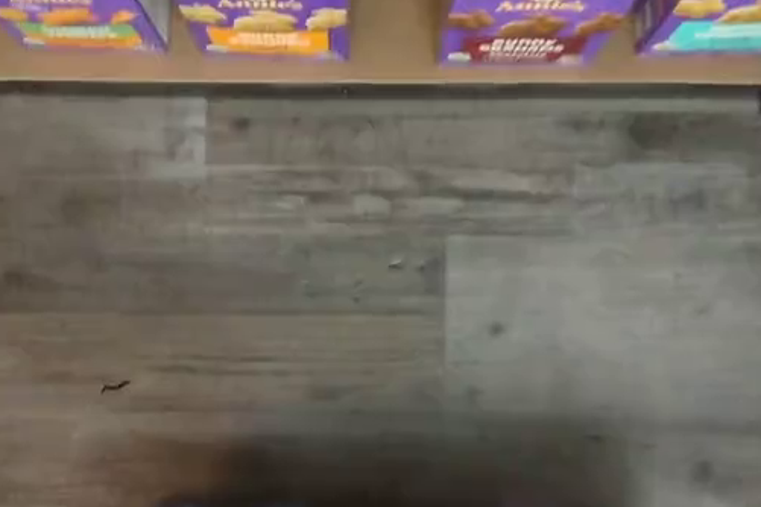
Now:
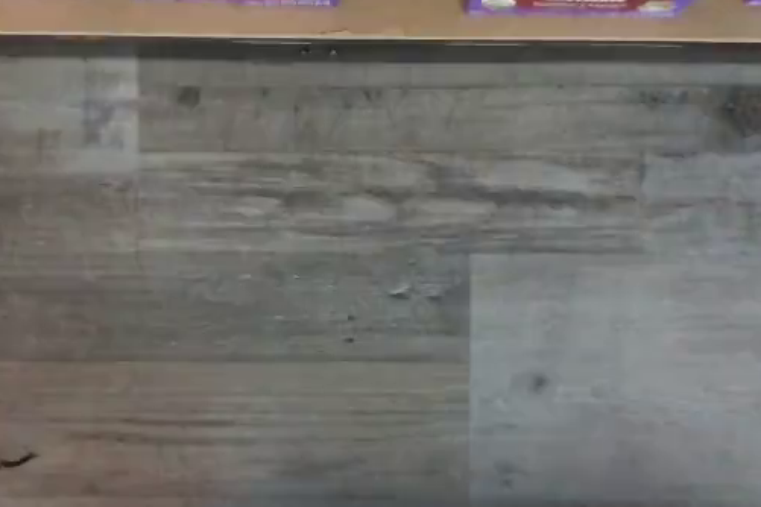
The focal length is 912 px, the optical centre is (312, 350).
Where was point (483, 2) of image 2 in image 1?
[448, 57]
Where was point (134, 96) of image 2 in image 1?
[203, 124]
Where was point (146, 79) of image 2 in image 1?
[213, 113]
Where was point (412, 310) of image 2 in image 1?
[403, 277]
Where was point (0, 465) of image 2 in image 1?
[104, 389]
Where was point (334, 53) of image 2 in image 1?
[347, 92]
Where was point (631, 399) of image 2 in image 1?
[563, 342]
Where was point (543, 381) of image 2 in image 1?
[499, 328]
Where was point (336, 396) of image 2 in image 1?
[347, 340]
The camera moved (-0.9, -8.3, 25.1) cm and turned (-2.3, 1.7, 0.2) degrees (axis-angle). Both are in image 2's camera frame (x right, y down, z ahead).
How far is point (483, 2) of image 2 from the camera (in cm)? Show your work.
Match in image 1: (448, 57)
Lens distortion: small
Corrected for the turn = (448, 57) rotated by (2.3, -1.7, -0.2) degrees = (421, 17)
Shift in x = 421 - 483 = -62 px
Pixels from centre = 421 - 312 = 109 px
Depth = (focal length * move right - pixels from centre * move ahead) / shift = (912 * (-0.9) - 109 * 25.1) / (-62) = (-820.8 - 2735.9) / (-62) = -3556.7 / (-62) = 57.4 cm
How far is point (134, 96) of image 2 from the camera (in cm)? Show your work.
Match in image 1: (203, 124)
Lens distortion: small
Corrected for the turn = (203, 124) rotated by (2.3, -1.7, -0.2) degrees = (173, 84)
Shift in x = 173 - 134 = 39 px
Pixels from centre = 173 - 312 = -139 px
Depth = (focal length * move right - pixels from centre * move ahead) / shift = (912 * (-0.9) - (-139) * 25.1) / 39 = (-820.8 - (-3488.9)) / 39 = 2668.1 / 39 = 68.4 cm
